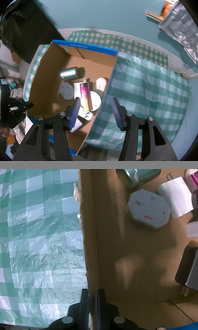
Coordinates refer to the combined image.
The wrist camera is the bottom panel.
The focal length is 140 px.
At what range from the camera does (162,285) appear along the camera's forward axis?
21.0 centimetres

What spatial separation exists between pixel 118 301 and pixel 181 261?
12.5cm

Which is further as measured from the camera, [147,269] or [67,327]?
[147,269]

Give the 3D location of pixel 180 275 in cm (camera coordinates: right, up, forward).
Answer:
(13.2, -4.0, 19.5)

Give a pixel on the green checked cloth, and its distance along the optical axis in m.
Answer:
(29, 230), 0.217 m

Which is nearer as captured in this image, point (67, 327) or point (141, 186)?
point (67, 327)

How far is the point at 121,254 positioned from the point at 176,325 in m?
0.131

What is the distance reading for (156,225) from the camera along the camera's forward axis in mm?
189

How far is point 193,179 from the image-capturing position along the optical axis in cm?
14.6

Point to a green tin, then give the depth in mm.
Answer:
(139, 169), 167 mm

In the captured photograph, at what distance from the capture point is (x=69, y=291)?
21.7cm

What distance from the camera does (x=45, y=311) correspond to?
0.720 feet

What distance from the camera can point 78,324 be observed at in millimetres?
75

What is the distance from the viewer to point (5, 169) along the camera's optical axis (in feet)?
0.705

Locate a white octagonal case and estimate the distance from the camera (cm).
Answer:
(148, 209), 18.8 cm

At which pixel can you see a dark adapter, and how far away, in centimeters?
[194,269], 17.2 centimeters

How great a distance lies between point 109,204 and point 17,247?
176 millimetres

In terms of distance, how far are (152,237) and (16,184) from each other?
26.6 centimetres

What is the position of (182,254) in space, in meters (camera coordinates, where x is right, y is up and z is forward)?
(0.144, -0.006, 0.208)

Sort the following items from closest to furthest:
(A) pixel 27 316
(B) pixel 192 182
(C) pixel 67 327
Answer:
(C) pixel 67 327 → (B) pixel 192 182 → (A) pixel 27 316

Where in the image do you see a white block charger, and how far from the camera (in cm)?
(177, 199), 17.9 cm

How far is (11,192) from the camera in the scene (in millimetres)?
216
